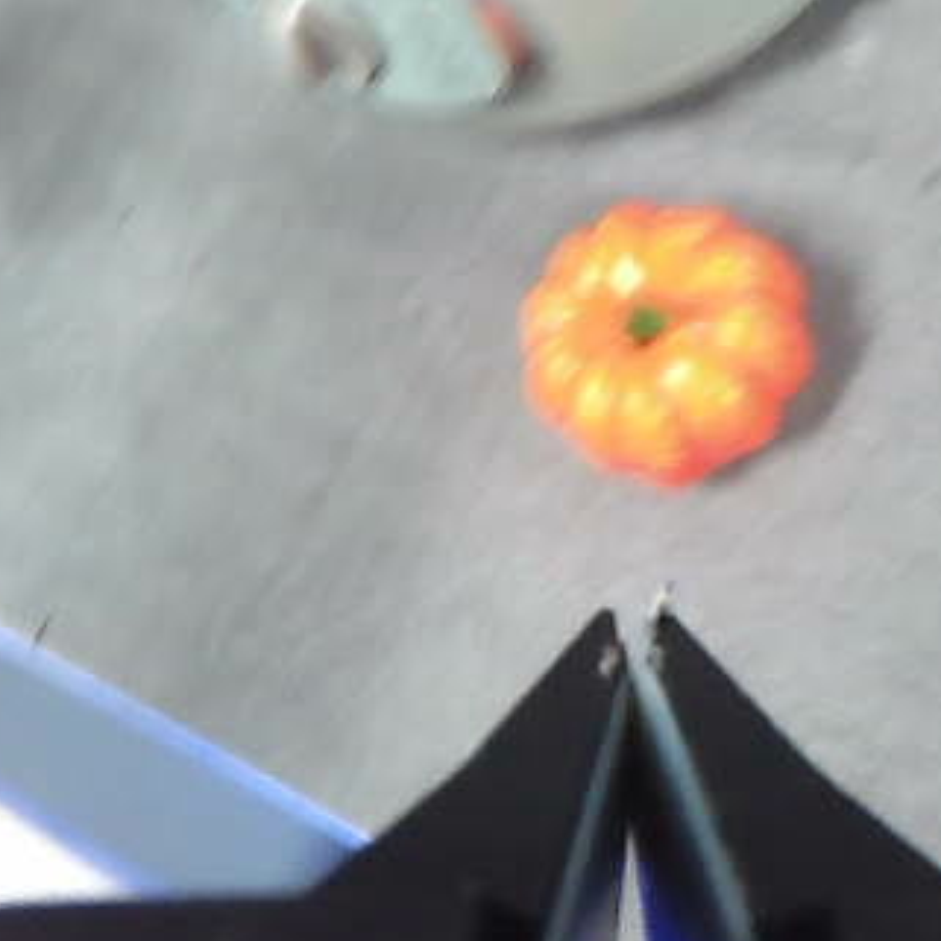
How wide should I open the fingers to get around the orange pumpkin seen at x=663, y=341? No need to be exact.
=> That'd be about 8 centimeters.
Give the depth of the orange pumpkin seen at x=663, y=341 relative to the camera. No need to be exact.
=> Around 36 centimeters.
